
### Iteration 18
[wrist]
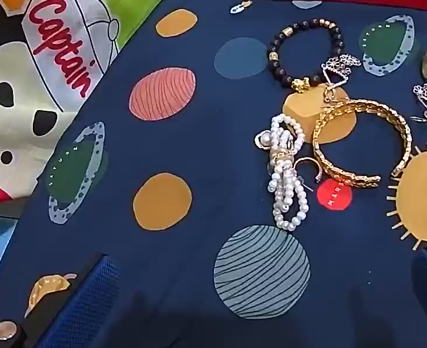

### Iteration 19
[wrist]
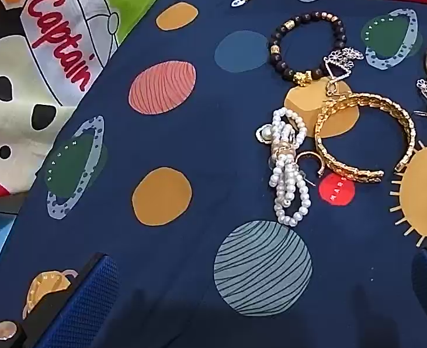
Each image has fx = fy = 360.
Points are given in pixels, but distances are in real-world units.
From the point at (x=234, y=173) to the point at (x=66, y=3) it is 6.8in.
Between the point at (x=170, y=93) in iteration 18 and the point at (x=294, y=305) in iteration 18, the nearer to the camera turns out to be the point at (x=294, y=305) in iteration 18.
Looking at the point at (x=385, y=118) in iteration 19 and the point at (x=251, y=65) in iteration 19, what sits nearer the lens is the point at (x=385, y=118) in iteration 19.
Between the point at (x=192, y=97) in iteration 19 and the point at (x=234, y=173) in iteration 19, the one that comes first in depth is the point at (x=234, y=173) in iteration 19.
